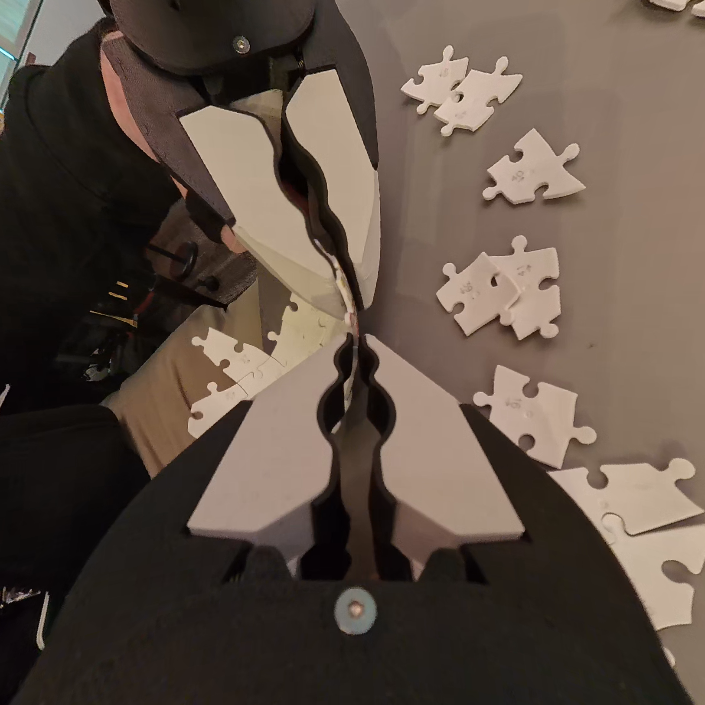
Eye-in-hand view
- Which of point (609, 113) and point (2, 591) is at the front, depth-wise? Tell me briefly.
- Point (609, 113), it seems.
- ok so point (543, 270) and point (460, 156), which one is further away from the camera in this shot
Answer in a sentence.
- Point (460, 156), it's more distant.
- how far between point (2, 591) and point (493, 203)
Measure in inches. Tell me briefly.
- 12.1 inches
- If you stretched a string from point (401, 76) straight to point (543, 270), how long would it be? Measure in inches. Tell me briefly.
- About 6.5 inches.
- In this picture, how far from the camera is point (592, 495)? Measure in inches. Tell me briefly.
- 4.2 inches or so.
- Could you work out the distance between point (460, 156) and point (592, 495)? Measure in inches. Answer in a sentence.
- It's about 6.3 inches.
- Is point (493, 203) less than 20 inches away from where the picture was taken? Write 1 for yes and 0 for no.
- 1
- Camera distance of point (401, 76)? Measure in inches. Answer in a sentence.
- Point (401, 76) sits about 8.7 inches away.
